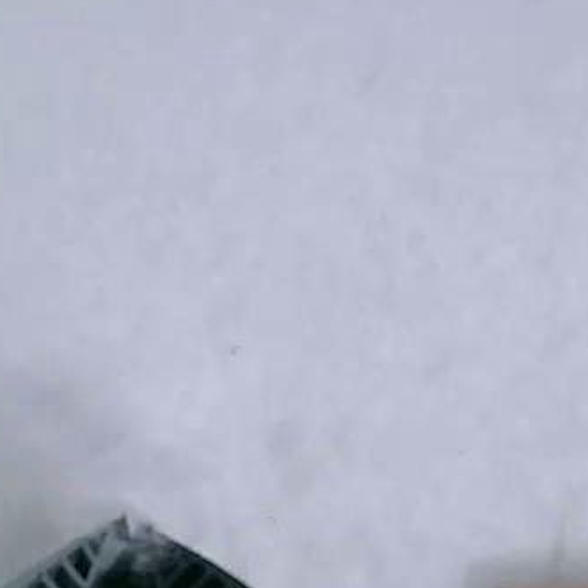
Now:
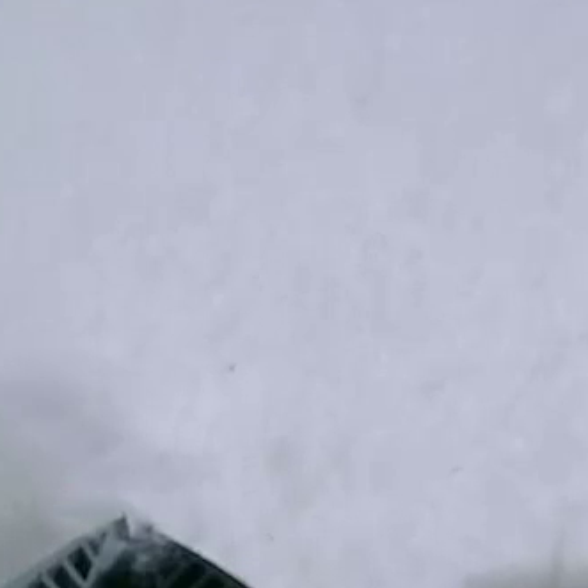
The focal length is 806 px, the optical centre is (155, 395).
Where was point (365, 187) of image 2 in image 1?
[368, 169]
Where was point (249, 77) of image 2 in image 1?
[251, 57]
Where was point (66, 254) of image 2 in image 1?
[66, 238]
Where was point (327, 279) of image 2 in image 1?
[329, 262]
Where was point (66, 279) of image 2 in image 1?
[66, 263]
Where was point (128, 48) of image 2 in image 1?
[129, 29]
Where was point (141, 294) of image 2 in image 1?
[141, 277]
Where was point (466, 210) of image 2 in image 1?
[470, 192]
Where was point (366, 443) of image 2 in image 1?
[368, 427]
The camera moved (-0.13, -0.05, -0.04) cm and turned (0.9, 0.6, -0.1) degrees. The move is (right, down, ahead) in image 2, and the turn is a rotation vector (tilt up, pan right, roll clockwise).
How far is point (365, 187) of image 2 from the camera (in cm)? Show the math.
Match in image 1: (368, 169)
Lens distortion: small
Corrected for the turn = (368, 169) rotated by (-0.9, -0.6, 0.1) degrees = (358, 184)
Parallax in x = 358 − 365 = -7 px, too small to triangulate
Estimated depth ≈ 14.6 cm
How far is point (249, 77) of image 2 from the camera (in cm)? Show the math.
Match in image 1: (251, 57)
Lens distortion: small
Corrected for the turn = (251, 57) rotated by (-0.9, -0.6, 0.1) degrees = (242, 72)
Parallax in x = 242 − 249 = -7 px, too small to triangulate
Estimated depth ≈ 14.6 cm
